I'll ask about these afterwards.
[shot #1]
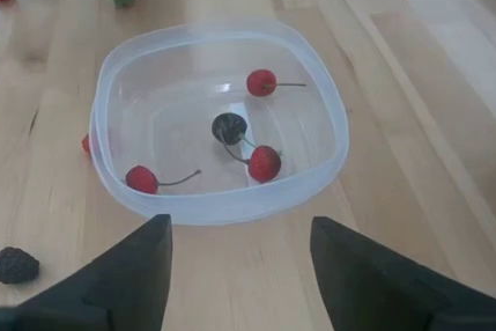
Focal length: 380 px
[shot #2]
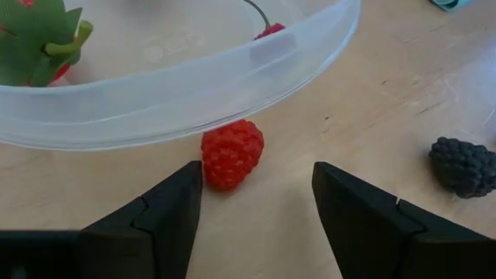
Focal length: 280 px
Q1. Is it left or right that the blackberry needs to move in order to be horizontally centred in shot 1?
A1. right

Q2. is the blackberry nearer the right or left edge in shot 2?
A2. right

